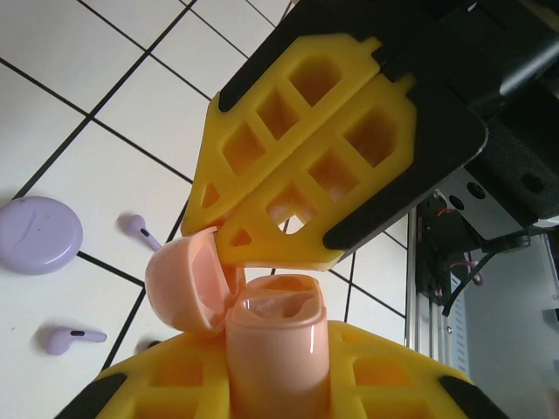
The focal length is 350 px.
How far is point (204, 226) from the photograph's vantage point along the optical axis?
87mm

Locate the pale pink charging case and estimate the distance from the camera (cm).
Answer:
[279, 346], 6.0 cm

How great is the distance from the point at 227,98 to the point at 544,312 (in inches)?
26.18

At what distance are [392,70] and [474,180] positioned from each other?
54 millimetres

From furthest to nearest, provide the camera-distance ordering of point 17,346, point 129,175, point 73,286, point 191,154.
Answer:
point 191,154
point 129,175
point 73,286
point 17,346

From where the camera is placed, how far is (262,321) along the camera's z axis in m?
0.064

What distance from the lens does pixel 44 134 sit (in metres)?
0.245

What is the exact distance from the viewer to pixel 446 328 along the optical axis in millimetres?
468

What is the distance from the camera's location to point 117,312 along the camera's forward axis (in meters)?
0.233

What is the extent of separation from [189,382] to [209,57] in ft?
1.230

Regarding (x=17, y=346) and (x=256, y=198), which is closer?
(x=256, y=198)

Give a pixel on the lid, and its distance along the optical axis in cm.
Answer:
(184, 288), 6.7 cm

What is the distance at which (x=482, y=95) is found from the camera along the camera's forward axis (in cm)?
6.6

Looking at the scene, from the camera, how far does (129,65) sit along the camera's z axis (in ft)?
1.019

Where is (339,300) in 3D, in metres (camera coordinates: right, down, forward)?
(0.065, 0.094, 0.364)

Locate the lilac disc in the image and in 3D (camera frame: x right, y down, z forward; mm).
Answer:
[34, 234], at (-145, 14, 204)

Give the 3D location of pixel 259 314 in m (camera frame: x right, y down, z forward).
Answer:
(-0.004, 0.022, 0.073)

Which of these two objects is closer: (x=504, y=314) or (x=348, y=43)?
(x=348, y=43)

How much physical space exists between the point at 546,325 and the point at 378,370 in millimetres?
632

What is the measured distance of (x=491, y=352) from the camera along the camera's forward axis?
1.722 ft
